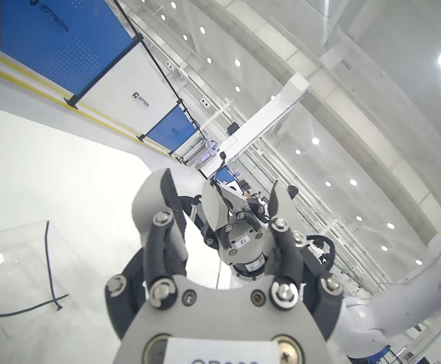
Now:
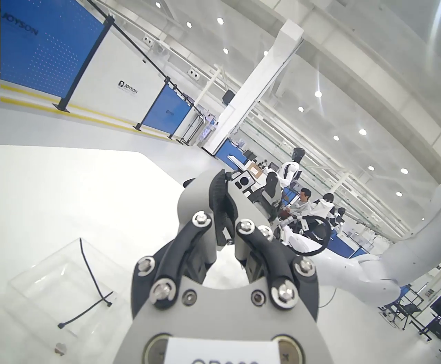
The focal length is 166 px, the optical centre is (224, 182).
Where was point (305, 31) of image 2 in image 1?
[311, 85]
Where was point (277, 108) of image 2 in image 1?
[276, 147]
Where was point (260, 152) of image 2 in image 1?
[254, 184]
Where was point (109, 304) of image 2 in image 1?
[59, 308]
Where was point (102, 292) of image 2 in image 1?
[55, 291]
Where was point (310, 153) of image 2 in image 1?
[302, 194]
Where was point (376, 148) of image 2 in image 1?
[365, 200]
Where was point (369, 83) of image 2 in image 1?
[364, 139]
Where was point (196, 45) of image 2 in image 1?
[212, 78]
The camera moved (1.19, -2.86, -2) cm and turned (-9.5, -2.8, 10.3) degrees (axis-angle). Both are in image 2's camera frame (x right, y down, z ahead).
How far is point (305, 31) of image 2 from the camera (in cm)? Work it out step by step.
Match in image 1: (311, 85)
Lens distortion: too large to triangulate
Depth by eye ≈ 286.3 cm
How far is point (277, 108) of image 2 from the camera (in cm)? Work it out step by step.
Match in image 1: (276, 147)
Lens distortion: small
Without the rotation = (276, 147) rotated by (9.5, 2.8, -10.3) degrees = (278, 106)
Shift in y = 106 - 108 = -2 px, too small to triangulate
Depth by eye ≈ 544.6 cm
